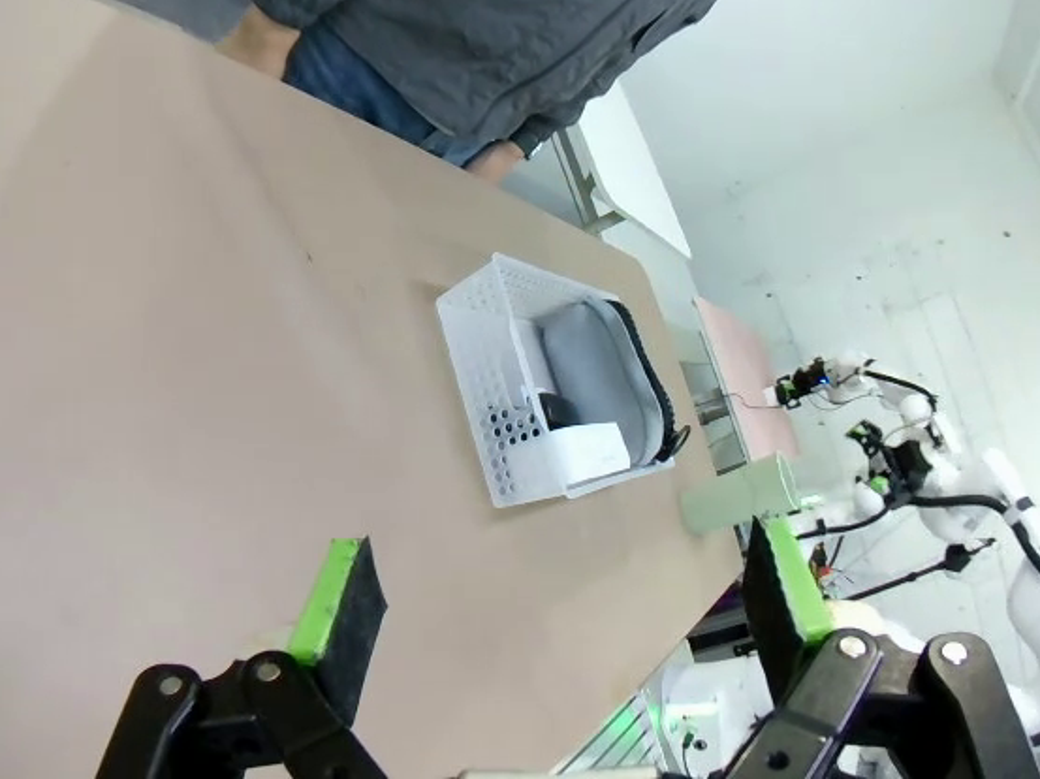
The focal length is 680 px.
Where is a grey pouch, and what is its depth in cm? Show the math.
Position in the image: (595, 354)
Opposite edges: (569, 307), (649, 462)
Size in the image = √((649 − 569)² + (462 − 307)²) = 174 px
Actual size ≈ 18.5 cm
Distance from the camera = focal length × actual size / size in the image = 680 × 18.5 / 174 = 72.3 cm
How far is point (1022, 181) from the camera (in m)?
2.559
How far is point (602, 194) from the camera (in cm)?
146.4
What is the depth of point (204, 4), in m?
1.814
